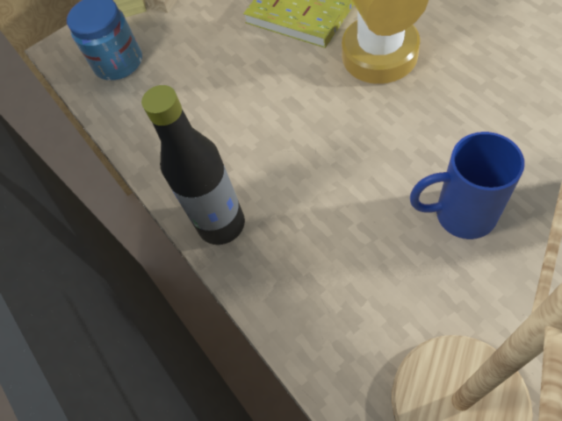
> Say which is nearer to the lens: the surface at (306, 388) or the jar seen at (104, 39).
A. the jar seen at (104, 39)
B. the surface at (306, 388)
B.
> What distance is the mug seen at (466, 199) from the camera at?
A. 13.3 cm
B. 52.7 cm
C. 21.0 cm
D. 33.3 cm
B.
> Estimate depth: the bottle seen at (194, 169).
A. 50.0 cm
B. 11.7 cm
C. 103.5 cm
D. 24.2 cm
A.
